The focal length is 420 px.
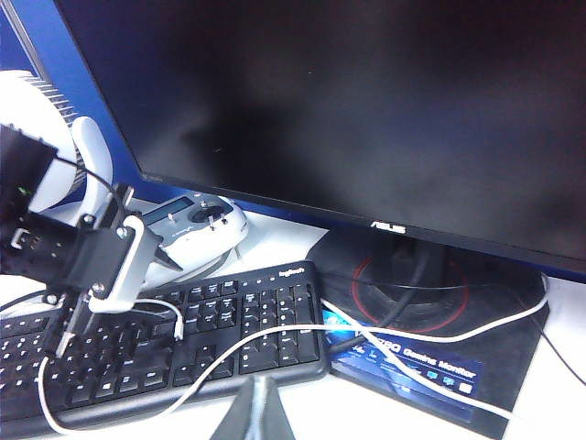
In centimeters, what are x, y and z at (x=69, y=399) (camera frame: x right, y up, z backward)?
(-22.0, -17.3, -40.0)

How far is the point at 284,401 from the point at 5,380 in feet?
0.96

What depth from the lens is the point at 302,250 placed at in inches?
21.99

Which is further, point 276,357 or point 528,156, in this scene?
point 276,357

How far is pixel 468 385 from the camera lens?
0.37 m

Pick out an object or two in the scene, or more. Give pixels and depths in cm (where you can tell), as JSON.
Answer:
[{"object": "black keyboard", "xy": [166, 340], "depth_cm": 43.3}, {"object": "thin white charging cable", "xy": [298, 327]}]

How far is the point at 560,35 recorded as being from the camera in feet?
0.68

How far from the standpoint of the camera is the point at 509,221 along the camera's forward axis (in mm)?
292

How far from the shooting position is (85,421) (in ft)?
1.27

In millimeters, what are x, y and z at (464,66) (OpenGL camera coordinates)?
(95, 87, -239)

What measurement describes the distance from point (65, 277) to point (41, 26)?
48.2cm

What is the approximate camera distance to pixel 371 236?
539 mm

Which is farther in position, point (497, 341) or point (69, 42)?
point (69, 42)

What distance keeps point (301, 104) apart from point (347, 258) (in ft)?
0.82

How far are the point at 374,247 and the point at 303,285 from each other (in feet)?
0.38

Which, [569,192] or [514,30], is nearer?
[514,30]

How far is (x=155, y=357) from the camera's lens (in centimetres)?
42.0

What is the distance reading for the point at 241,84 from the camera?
0.33 metres
